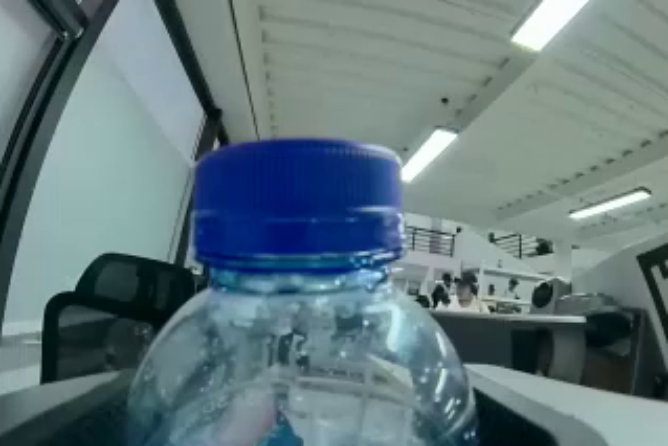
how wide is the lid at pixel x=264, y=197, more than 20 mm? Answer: Yep
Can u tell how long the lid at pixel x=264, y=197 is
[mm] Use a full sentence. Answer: The real-world length of the lid at pixel x=264, y=197 comes to approximately 57 mm.
